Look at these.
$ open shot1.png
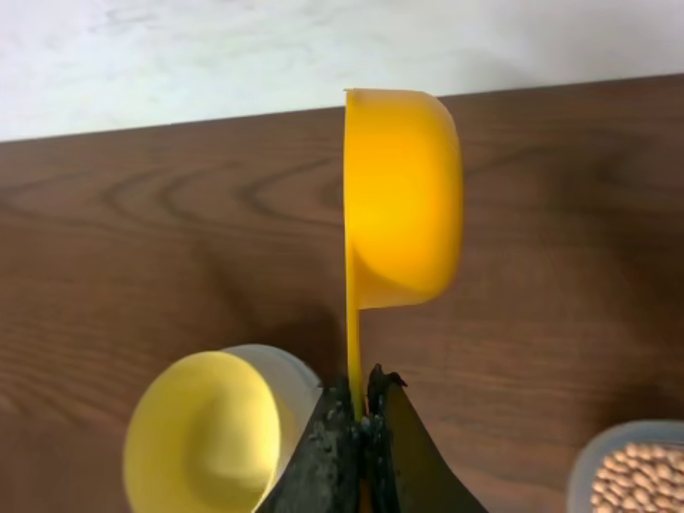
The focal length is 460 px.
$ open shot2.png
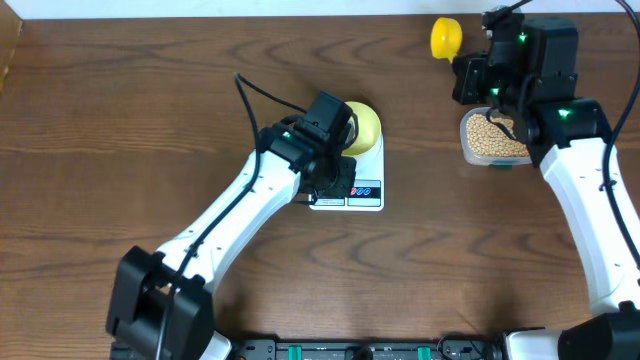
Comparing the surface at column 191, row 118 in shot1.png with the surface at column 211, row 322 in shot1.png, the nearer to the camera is the surface at column 211, row 322 in shot1.png.
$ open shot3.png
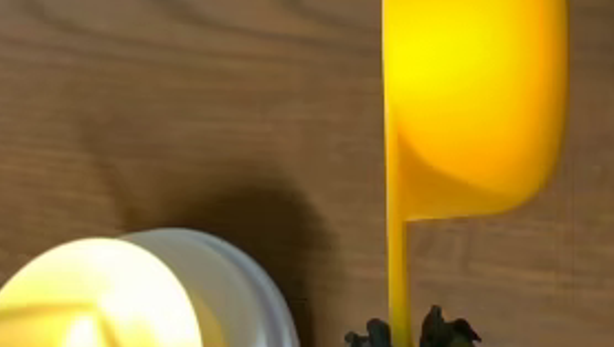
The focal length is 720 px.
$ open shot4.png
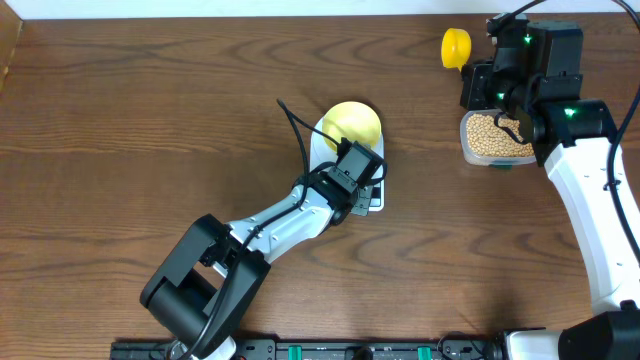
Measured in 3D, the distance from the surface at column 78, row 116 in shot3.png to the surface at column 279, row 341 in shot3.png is 21.0 centimetres.
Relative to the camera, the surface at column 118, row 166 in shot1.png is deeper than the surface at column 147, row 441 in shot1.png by 24.9 centimetres.
